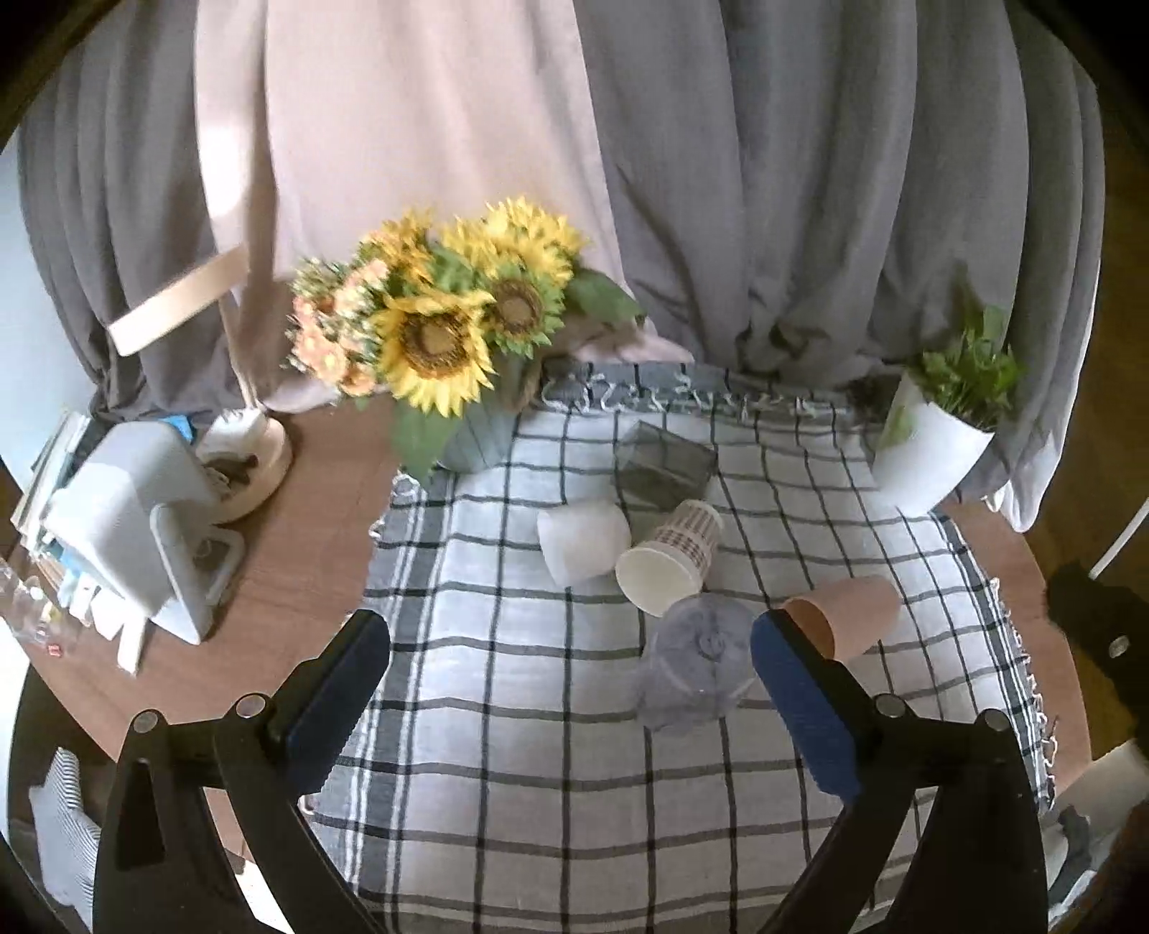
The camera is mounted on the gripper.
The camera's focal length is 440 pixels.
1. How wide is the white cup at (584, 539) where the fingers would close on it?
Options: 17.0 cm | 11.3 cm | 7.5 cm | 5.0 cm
7.5 cm
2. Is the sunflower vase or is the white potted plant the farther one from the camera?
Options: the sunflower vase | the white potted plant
the white potted plant
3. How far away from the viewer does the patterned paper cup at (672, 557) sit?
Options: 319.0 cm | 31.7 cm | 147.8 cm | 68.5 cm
31.7 cm
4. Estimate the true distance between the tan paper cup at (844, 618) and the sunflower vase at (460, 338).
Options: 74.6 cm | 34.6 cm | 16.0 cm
34.6 cm
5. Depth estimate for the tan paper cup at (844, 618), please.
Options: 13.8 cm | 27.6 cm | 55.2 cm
27.6 cm
